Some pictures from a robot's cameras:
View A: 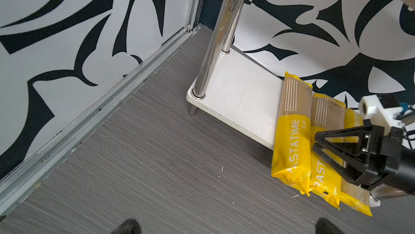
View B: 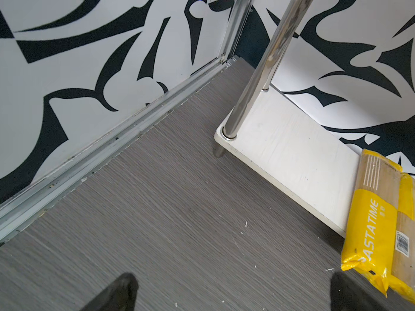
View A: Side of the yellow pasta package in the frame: right.
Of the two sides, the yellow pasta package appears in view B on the right.
